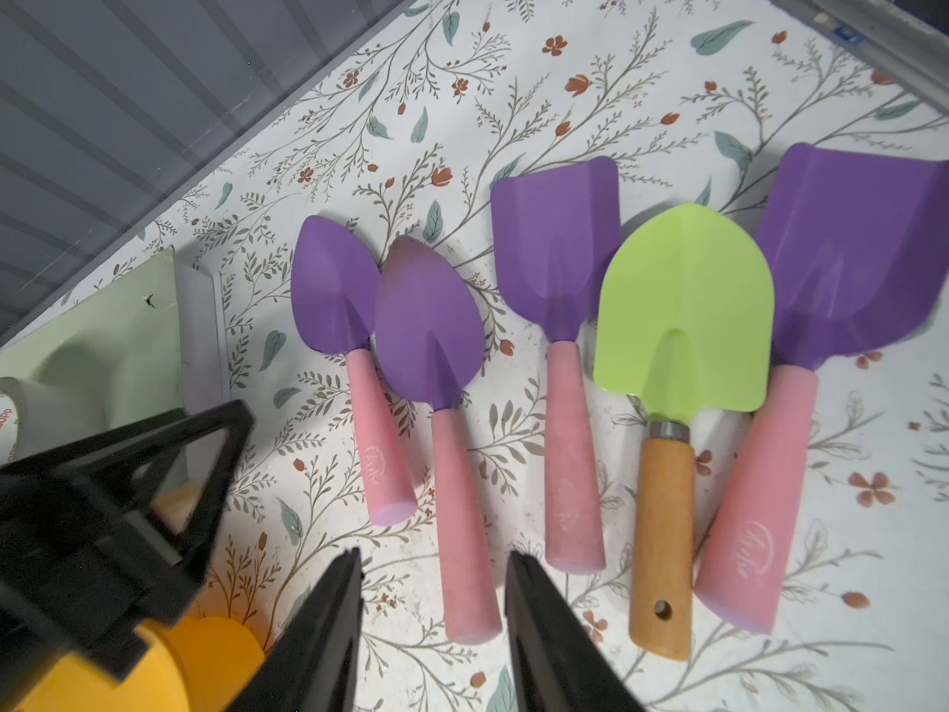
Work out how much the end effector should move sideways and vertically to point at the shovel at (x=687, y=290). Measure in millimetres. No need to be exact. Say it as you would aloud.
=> Right by one hundred twenty-five millimetres, up by twenty-two millimetres.
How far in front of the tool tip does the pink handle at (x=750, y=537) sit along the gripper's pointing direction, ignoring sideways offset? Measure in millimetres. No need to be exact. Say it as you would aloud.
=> Forty-six millimetres.
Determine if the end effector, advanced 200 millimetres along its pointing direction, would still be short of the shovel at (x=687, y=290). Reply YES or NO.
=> NO.
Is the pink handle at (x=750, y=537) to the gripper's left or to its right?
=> Right.
